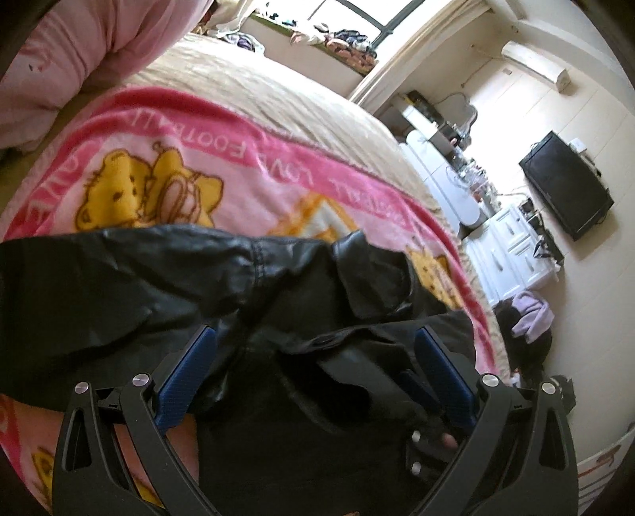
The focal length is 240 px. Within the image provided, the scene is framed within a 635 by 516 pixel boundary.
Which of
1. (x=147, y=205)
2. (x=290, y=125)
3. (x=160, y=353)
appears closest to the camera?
(x=160, y=353)

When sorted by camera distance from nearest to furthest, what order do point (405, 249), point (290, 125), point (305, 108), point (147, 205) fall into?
point (147, 205) → point (405, 249) → point (290, 125) → point (305, 108)

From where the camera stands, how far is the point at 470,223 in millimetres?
1402

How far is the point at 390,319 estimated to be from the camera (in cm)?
34.4

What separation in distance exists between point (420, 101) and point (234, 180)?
9.259ft

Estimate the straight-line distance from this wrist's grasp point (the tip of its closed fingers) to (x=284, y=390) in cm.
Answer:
11.0

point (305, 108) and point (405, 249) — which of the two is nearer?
point (405, 249)

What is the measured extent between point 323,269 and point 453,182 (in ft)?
5.529

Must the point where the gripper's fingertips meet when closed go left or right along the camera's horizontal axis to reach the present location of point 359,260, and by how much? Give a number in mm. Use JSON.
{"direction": "right", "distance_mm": 63}

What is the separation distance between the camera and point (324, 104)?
0.896 m

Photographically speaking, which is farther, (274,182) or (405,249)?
(405,249)

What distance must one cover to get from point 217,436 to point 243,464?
3.3cm

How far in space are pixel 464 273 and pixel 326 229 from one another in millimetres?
530

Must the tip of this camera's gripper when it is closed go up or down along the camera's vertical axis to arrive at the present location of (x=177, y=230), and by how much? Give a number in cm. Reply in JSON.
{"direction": "up", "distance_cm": 6.5}

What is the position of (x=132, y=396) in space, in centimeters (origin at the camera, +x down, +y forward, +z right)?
(4.4, 5.3, -6.0)

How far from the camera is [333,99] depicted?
1078 mm

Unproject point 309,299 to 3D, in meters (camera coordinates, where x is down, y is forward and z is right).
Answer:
(0.045, 0.281, -0.007)

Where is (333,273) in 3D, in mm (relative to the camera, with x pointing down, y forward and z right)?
(17, 324, 25)

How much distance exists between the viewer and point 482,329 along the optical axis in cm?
52.4

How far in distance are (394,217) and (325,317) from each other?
1.283 feet

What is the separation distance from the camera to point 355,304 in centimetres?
30.9

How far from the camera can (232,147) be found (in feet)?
1.228

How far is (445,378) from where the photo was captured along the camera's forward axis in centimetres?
7.8

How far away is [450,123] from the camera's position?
1993mm

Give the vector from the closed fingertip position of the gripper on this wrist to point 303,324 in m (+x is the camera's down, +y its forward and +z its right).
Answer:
(0.034, 0.128, -0.013)

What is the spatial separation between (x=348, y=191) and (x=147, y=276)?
1.416 ft

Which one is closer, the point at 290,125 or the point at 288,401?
the point at 288,401
